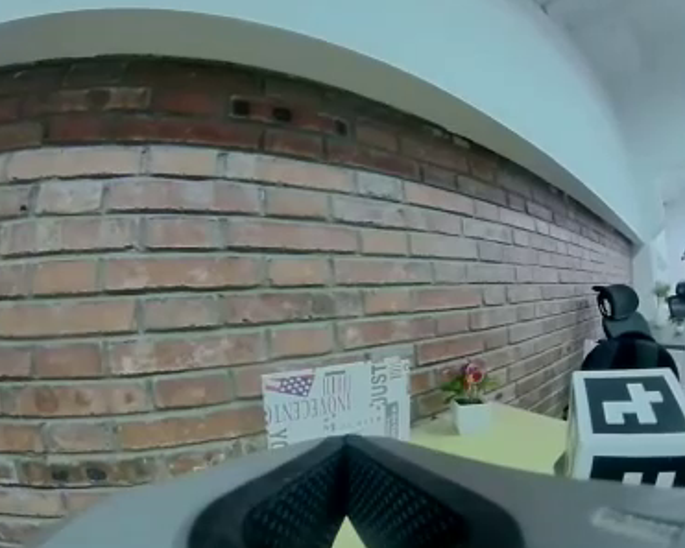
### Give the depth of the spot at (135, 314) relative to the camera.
34 cm

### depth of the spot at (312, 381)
40 cm

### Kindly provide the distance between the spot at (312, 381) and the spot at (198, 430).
19 cm

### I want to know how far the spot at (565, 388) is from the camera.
93 cm

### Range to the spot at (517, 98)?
65 cm

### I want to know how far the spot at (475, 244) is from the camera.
69 cm

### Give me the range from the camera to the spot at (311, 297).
46 cm

